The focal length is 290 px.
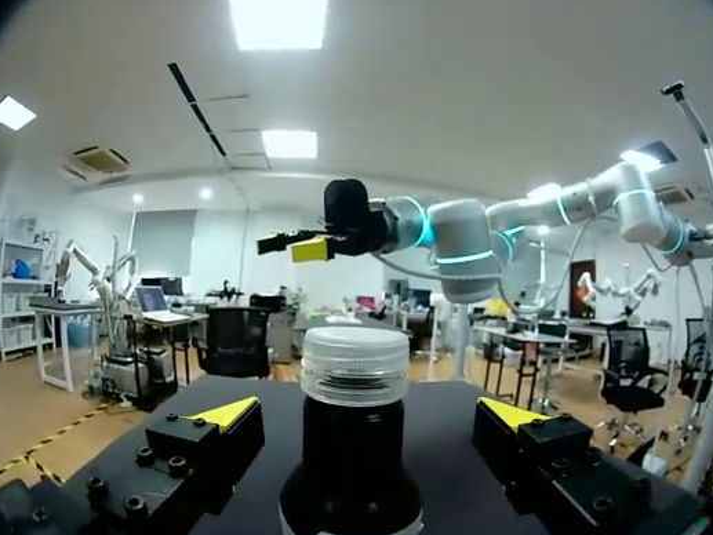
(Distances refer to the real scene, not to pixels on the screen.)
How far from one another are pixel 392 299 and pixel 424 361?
42.69 inches

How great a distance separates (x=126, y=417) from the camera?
4.841 feet

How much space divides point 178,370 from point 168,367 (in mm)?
375

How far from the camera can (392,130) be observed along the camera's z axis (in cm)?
246.0

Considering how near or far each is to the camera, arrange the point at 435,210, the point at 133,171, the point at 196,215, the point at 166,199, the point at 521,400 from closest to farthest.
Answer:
1. the point at 435,210
2. the point at 521,400
3. the point at 133,171
4. the point at 166,199
5. the point at 196,215

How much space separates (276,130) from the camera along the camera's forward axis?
96.13 inches

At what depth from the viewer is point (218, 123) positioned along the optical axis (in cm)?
220.8

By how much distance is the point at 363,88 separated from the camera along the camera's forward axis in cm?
189.5

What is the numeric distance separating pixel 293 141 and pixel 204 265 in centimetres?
275.8

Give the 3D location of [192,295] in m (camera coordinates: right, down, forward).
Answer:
(-2.673, 0.414, 4.221)

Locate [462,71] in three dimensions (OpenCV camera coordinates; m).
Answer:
(0.703, -1.356, 1.568)

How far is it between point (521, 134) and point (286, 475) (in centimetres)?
290.4

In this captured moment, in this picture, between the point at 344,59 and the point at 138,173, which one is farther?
the point at 138,173

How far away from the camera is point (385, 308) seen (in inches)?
174.27

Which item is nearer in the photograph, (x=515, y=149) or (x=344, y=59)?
(x=344, y=59)

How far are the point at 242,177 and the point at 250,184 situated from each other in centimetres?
23.1

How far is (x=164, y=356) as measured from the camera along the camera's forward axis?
221.5 cm

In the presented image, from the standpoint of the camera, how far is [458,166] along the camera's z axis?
3.046m

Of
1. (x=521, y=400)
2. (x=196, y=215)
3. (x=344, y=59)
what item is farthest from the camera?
(x=196, y=215)

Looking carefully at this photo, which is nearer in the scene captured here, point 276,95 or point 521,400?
point 276,95

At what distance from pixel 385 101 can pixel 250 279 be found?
10.791 ft

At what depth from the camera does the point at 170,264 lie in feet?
13.828

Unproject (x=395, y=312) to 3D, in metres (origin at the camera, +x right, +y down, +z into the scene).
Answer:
(0.596, 0.689, 4.455)
